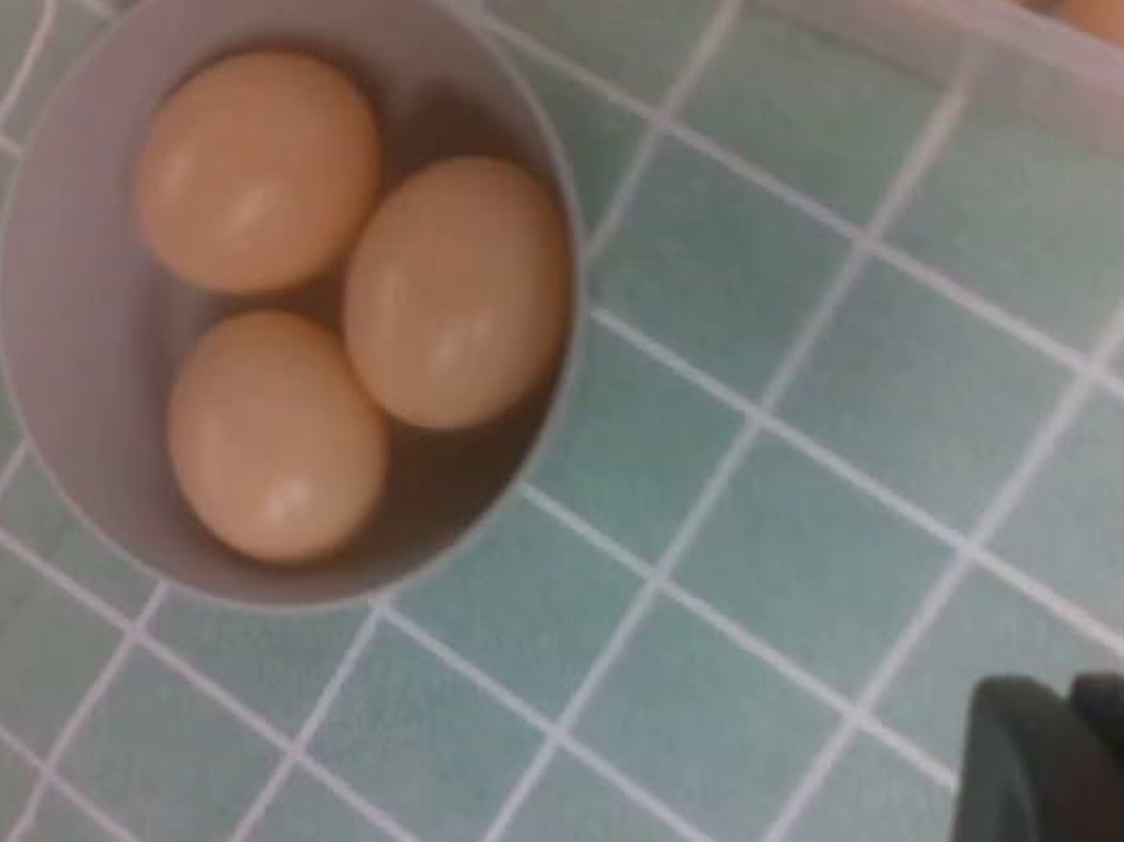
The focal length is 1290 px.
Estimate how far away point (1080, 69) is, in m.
0.195
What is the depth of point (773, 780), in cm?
26.8
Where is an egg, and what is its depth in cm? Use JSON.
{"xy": [262, 157], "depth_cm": 25.0}
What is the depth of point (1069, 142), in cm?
24.9
